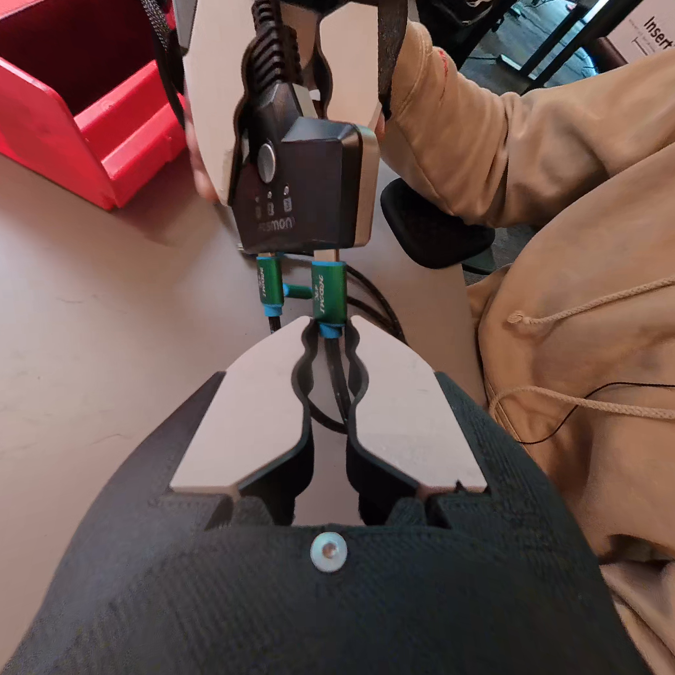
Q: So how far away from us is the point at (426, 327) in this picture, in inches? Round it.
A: Approximately 14 in.
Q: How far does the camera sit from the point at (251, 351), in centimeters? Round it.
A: Approximately 10 cm.
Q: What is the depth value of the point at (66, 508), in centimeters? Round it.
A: Approximately 18 cm.
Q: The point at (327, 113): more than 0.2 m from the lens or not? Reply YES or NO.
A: NO.
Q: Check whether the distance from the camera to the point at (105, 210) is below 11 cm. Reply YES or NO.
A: NO.
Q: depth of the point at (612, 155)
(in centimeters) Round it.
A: Approximately 29 cm.
